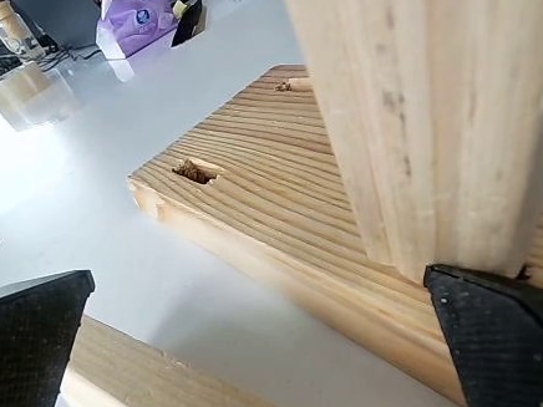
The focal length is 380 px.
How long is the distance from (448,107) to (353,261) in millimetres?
60

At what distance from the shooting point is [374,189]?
97 millimetres

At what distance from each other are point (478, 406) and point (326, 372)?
5.3cm

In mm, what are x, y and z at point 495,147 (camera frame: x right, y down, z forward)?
(40, -10, 74)

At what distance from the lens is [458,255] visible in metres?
0.094

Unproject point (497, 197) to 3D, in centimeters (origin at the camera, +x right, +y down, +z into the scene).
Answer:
(4.5, -0.1, 7.9)

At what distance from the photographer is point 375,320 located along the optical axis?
10.9 cm

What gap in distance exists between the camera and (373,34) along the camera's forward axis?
0.238 ft

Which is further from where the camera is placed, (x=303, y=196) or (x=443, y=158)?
(x=303, y=196)

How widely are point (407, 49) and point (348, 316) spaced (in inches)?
3.08

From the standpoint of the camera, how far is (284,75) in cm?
25.8

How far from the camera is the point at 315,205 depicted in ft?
0.482

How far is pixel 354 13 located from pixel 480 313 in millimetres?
59

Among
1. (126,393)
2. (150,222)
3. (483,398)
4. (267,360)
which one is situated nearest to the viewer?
(483,398)

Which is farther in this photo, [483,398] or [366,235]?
[366,235]

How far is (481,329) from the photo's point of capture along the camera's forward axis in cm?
7.2

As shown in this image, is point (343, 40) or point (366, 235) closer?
point (343, 40)

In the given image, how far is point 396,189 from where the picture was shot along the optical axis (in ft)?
0.300

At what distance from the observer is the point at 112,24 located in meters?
0.623

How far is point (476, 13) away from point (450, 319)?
2.16 inches

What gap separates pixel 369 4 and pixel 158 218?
0.542 ft

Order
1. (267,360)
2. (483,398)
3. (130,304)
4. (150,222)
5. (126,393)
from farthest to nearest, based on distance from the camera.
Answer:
(150,222) → (130,304) → (267,360) → (126,393) → (483,398)

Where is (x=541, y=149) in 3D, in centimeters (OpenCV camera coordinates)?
(4.8, -0.9, 7.3)
